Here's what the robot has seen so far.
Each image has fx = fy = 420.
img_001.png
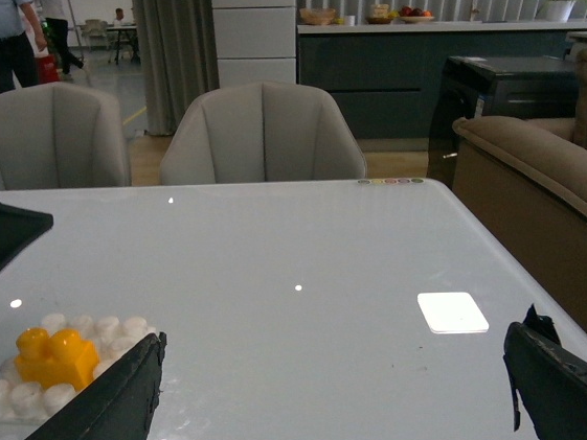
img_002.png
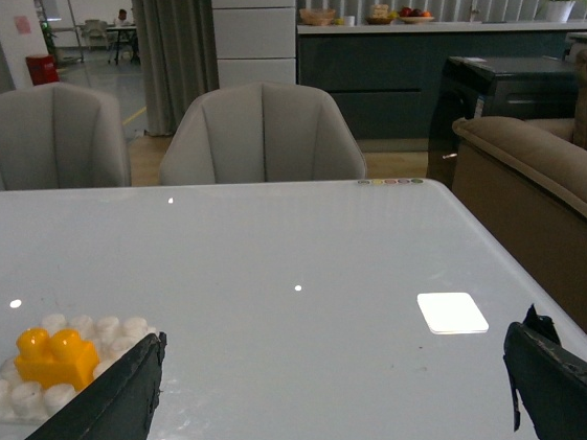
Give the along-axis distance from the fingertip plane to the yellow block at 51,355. Approximately 8.0 in.
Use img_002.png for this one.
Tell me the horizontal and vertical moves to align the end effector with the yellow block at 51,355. Correction is 8.8 in left and 8.4 in down.
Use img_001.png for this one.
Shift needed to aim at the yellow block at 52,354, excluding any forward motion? Jog 8.7 in left and 8.3 in down.
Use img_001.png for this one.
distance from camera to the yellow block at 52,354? Maybe 15.1 in.
